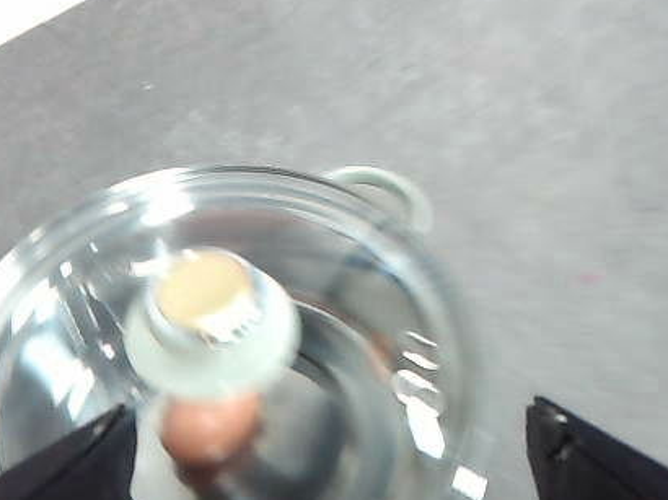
### Given the spot at 603,258 and the spot at 292,438, return the one closer to the camera.
the spot at 292,438

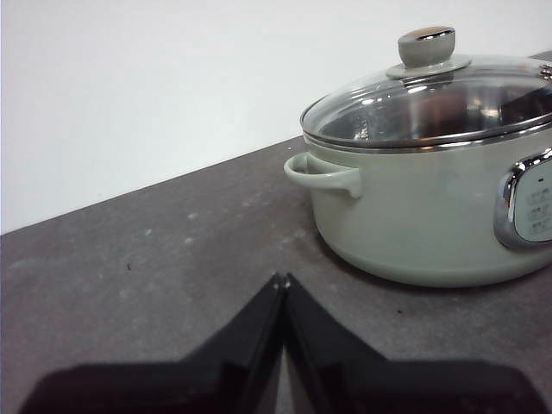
### Given the spot at 327,214 and the spot at 490,203, return the one closer to the camera.
the spot at 490,203

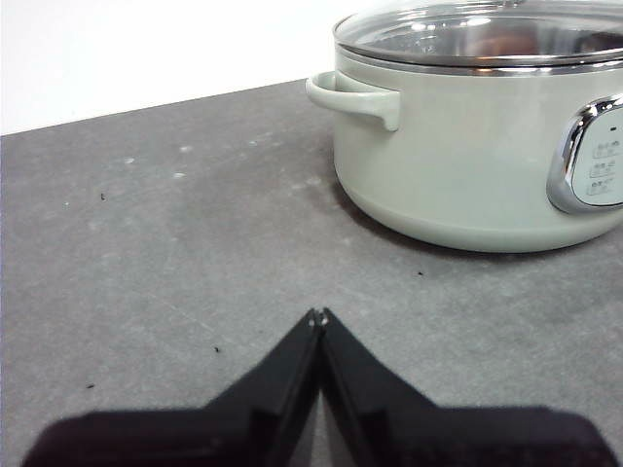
### Given the spot at 246,245 and the spot at 210,102, return the one closer to the camera.
the spot at 246,245

